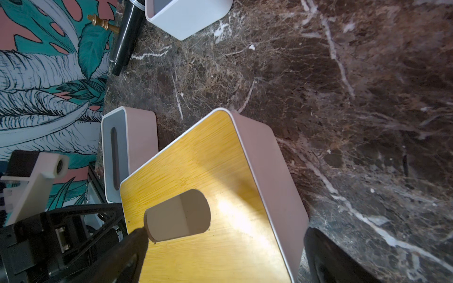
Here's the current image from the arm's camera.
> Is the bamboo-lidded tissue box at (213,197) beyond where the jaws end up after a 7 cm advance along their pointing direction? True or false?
false
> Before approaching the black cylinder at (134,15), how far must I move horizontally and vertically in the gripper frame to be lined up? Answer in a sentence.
To line the gripper up with the black cylinder at (134,15) in its own frame, it should move 18.7 cm left and 16.6 cm up.
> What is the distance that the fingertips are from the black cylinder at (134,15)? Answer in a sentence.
The gap between the jaw tips and the black cylinder at (134,15) is about 42.0 cm.
